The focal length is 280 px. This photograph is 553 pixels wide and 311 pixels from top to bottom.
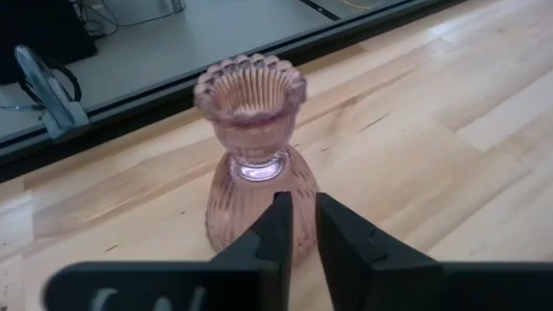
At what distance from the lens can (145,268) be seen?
0.04 meters

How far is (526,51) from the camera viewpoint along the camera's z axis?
0.866ft

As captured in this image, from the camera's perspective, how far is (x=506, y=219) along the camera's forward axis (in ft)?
0.52

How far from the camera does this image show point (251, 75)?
108 millimetres

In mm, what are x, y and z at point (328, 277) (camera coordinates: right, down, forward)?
(16, 38, 87)

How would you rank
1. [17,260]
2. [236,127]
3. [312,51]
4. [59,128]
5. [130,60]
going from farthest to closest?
[130,60]
[312,51]
[59,128]
[17,260]
[236,127]

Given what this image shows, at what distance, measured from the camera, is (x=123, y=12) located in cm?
234.4

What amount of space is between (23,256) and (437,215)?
23.5 cm

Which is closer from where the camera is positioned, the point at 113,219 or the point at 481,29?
the point at 113,219

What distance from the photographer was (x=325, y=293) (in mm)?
138

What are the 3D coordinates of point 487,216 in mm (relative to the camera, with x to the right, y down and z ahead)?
(122, 35, 160)

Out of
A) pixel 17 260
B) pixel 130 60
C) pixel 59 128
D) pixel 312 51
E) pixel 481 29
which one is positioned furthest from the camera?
pixel 130 60

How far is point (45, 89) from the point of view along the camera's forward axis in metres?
0.19

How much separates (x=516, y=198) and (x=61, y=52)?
7.682 ft

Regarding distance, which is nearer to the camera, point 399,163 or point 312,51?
point 399,163

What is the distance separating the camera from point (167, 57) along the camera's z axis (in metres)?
1.87

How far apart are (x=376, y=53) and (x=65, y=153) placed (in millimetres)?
274

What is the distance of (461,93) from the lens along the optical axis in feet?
0.75

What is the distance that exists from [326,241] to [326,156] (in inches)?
4.38

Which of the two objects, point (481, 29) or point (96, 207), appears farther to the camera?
point (481, 29)

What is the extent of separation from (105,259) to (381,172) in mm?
171

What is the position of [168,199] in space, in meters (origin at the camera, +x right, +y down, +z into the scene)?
(-0.067, 0.027, 0.177)

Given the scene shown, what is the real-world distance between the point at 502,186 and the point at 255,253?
0.18 metres
